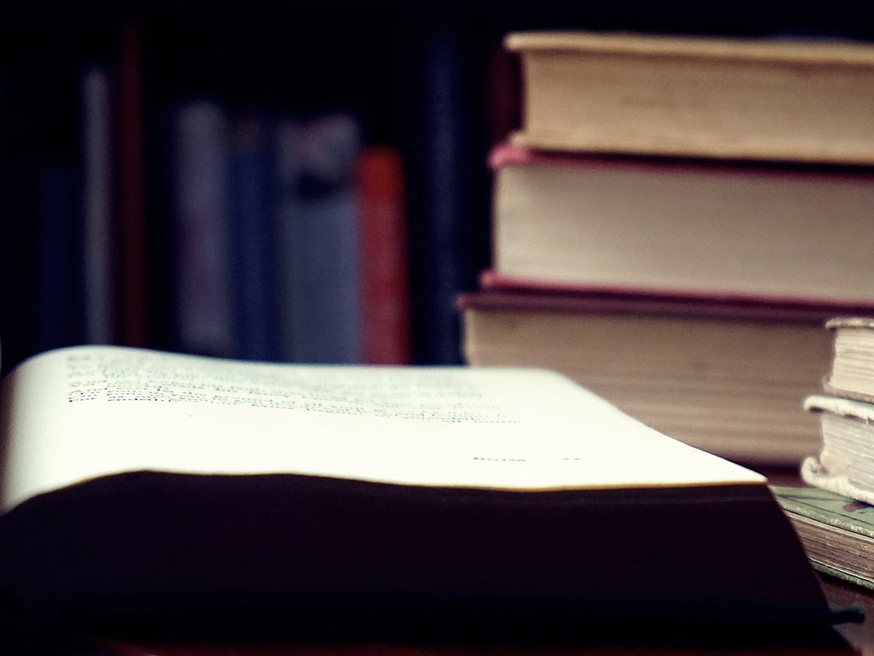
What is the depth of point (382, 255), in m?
2.346
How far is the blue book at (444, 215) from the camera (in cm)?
231.7
